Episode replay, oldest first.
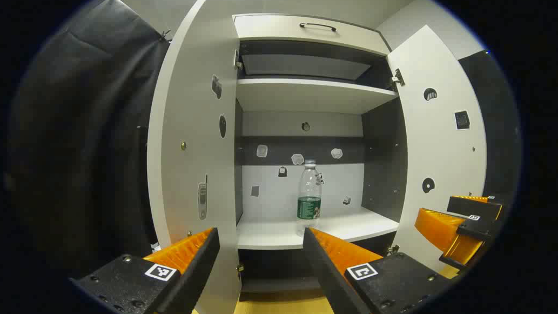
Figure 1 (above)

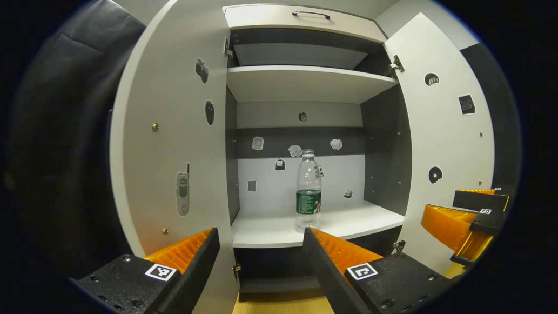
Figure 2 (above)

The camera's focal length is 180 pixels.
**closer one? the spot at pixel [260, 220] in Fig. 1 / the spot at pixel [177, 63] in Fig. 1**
the spot at pixel [177, 63] in Fig. 1

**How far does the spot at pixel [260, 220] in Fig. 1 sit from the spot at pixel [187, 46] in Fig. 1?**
21.9 in

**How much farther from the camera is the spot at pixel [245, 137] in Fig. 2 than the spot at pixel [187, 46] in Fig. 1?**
18.5 in

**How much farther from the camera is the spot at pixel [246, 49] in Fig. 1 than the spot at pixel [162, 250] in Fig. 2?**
12.8 in

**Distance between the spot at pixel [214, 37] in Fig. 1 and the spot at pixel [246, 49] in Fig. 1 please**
11.4 in

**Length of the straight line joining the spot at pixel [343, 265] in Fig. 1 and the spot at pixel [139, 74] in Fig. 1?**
35.3 in

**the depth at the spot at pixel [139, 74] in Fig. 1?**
18.9 in

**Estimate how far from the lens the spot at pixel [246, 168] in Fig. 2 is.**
22.8 in

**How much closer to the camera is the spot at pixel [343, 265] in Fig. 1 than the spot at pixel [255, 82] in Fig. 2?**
12.9 in

